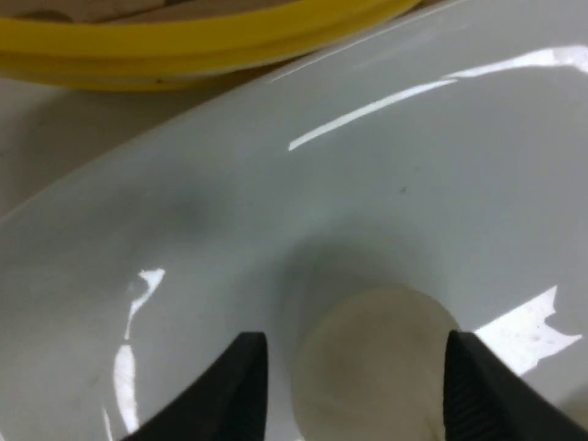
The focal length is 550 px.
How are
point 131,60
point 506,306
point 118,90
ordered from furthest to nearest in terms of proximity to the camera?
point 506,306 > point 118,90 > point 131,60

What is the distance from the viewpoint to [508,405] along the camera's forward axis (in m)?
0.08

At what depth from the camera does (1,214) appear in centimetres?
15.4

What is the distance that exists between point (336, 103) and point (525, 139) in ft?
0.20

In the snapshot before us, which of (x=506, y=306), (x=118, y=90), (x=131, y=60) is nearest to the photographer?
(x=131, y=60)

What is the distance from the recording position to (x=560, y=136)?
16.8 centimetres

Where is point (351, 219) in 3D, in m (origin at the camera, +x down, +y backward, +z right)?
(0.000, -0.161, 0.017)

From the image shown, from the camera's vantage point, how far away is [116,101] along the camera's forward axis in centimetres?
15.3

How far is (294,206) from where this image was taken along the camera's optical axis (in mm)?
159

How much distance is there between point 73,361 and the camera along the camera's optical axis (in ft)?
0.51

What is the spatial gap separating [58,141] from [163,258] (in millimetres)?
41

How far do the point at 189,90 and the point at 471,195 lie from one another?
3.46 inches

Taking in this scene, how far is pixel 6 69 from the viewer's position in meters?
0.10

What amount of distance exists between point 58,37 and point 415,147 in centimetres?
9.9

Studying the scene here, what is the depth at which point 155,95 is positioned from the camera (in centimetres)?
15.4

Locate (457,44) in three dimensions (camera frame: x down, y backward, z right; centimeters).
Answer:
(-5.0, -15.5, 4.6)

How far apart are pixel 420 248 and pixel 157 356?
0.08 metres

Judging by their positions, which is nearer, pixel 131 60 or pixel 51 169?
pixel 131 60

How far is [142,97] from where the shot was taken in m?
0.15

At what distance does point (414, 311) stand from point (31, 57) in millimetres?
119

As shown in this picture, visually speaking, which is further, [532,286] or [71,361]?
[532,286]

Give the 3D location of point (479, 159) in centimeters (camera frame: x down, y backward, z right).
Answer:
(-1.9, -16.5, 5.6)
